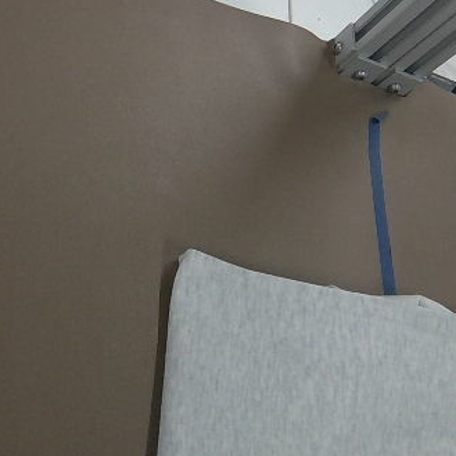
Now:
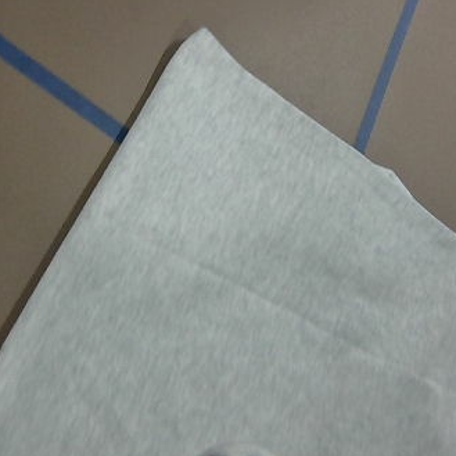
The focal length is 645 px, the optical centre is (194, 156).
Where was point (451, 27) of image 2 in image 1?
[436, 266]
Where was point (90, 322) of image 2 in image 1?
out of view
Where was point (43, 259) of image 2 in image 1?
out of view
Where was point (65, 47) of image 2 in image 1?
out of view
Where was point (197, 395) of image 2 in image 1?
out of view
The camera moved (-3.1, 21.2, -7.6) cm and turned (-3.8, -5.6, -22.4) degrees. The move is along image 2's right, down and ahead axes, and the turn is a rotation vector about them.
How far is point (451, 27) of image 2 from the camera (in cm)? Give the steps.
Same point in image 1: (436, 266)
Lens distortion: small
Without the rotation = (436, 266) rotated by (3.8, 5.6, 22.4) degrees = (451, 325)
Disparity in y = 325 - 27 = 298 px
Pixels from centre = 325 - 156 = 169 px
Depth = (focal length × move down - pixels from centre × move ahead) / disparity = (645 × 21.2 - 169 × (-7.6)) / 298 = (13674 - (-1284.4)) / 298 = 14958.4 / 298 = 50.2 cm
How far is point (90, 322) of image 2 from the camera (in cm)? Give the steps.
Same point in image 1: out of view, so can't triangulate
Depth ≈ 31.1 cm
